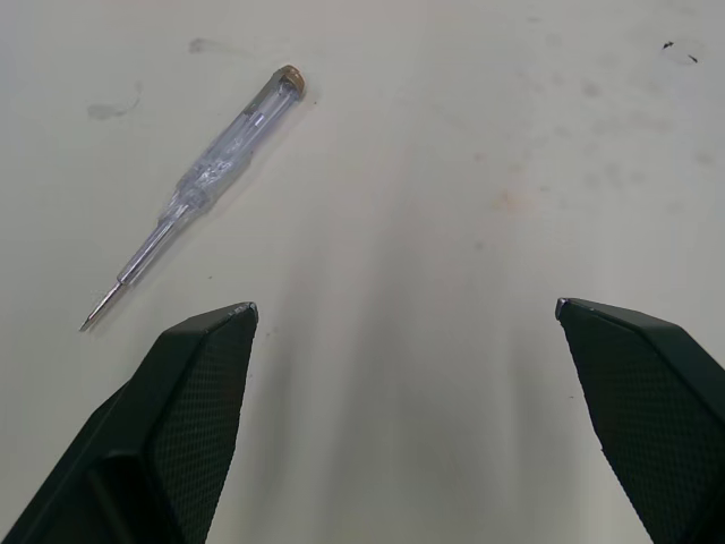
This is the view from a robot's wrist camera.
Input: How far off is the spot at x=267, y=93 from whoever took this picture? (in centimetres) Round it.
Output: Approximately 19 centimetres.
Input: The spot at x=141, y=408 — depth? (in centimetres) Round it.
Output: The depth is 6 centimetres.
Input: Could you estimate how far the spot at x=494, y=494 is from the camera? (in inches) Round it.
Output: Around 5 inches.
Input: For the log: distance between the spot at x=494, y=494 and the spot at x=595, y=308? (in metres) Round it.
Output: It comes to 0.07 metres.
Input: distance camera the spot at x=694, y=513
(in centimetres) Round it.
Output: Its depth is about 6 centimetres.
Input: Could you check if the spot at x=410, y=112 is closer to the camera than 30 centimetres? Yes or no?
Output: yes
